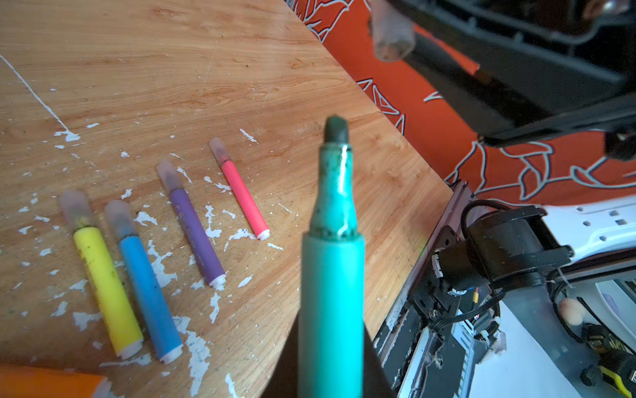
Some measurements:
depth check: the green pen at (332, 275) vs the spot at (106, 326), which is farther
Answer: The spot at (106, 326), I'd say.
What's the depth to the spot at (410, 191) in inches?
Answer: The depth is 17.5 inches.
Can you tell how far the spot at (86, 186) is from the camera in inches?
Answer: 8.0 inches, roughly.
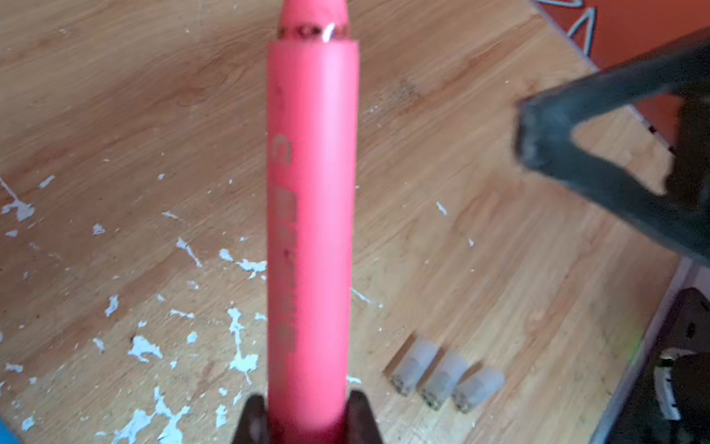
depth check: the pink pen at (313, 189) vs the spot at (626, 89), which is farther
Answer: The spot at (626, 89), I'd say.
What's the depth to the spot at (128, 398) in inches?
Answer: The depth is 9.9 inches.
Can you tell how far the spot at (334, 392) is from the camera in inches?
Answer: 3.4 inches, roughly.
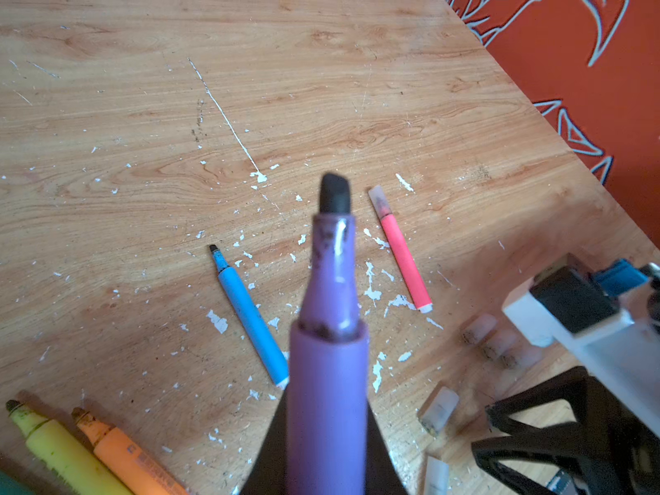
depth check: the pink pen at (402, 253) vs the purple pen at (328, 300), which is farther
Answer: The pink pen, I'd say.
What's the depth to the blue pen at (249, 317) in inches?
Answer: The depth is 8.6 inches.
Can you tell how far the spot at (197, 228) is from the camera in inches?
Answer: 9.6 inches, roughly.
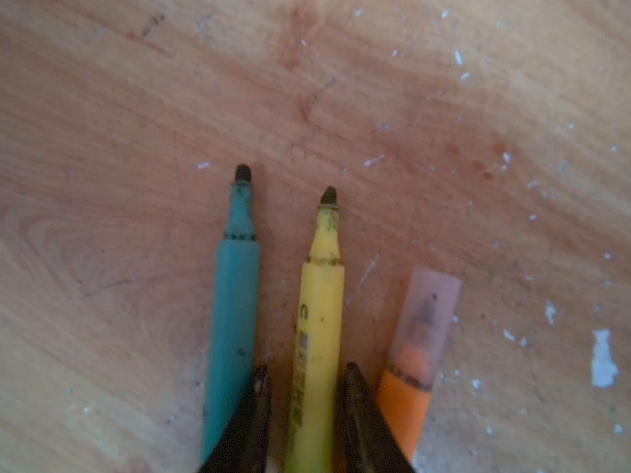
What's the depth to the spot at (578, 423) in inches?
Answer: The depth is 4.1 inches.
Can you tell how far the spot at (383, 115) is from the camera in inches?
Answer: 4.2 inches, roughly.
